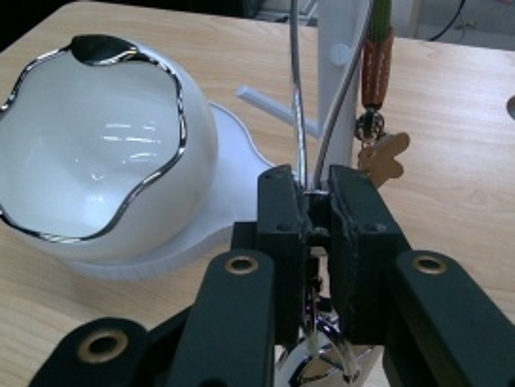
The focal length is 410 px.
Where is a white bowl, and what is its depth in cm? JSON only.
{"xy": [95, 148], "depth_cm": 28.5}
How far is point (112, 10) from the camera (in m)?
0.505
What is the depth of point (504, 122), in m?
0.331
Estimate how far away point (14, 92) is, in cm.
24.9
